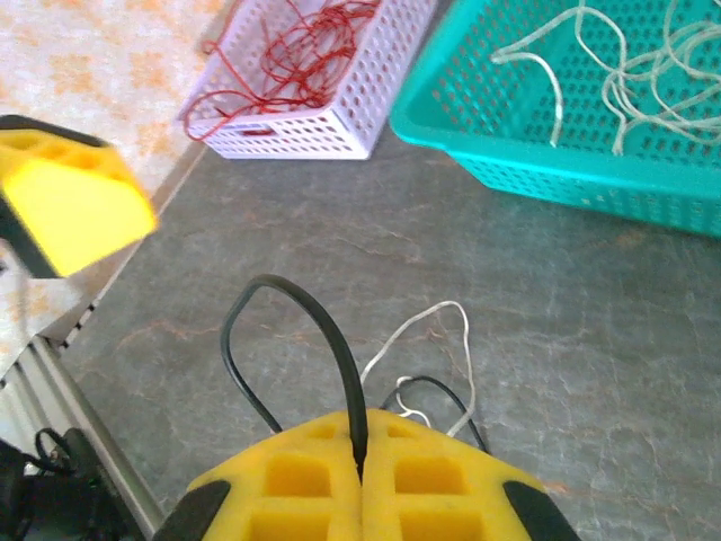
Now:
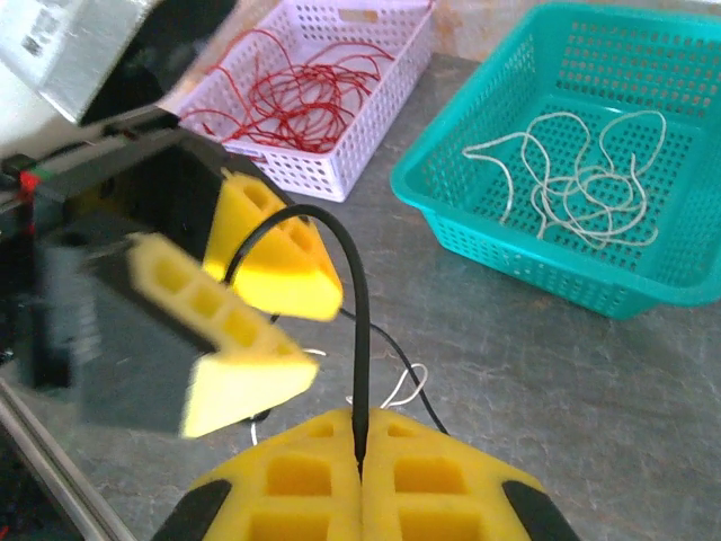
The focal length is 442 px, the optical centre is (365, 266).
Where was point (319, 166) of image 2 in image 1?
[325, 122]
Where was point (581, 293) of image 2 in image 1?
[685, 215]
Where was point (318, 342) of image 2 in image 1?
[354, 328]
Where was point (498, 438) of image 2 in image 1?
[580, 432]
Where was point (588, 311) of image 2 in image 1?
[704, 238]
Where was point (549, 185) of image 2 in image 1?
[628, 70]
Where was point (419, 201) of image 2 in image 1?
[424, 136]
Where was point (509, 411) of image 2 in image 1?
[594, 394]
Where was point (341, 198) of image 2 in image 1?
[366, 154]
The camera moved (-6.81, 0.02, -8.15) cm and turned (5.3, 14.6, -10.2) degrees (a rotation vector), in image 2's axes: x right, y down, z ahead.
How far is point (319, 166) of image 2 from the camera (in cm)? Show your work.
In image 1: (325, 122)
Lens distortion: small
With the camera's turn undone = (325, 122) rotated by (-5.3, -14.6, 10.2) degrees = (233, 145)
Shift in x = 233 − 319 = -86 px
Pixels from centre = 233 − 365 = -132 px
Depth = (focal length × move right − pixels from centre × move ahead) / shift = (442 × (-6.81) − (-132) × (-8.15)) / (-86) = (-3010.02 − 1075.8) / (-86) = -4085.82 / (-86) = 47.5 cm
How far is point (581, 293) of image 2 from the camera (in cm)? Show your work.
In image 1: (685, 215)
Lens distortion: small
With the camera's turn undone = (685, 215) rotated by (-5.3, -14.6, 10.2) degrees = (538, 301)
Shift in x = 538 − 581 = -43 px
Pixels from centre = 538 − 365 = 173 px
Depth = (focal length × move right − pixels from centre × move ahead) / shift = (442 × (-6.81) − 173 × (-8.15)) / (-43) = (-3010.02 − (-1409.95)) / (-43) = -1600.07 / (-43) = 37.2 cm
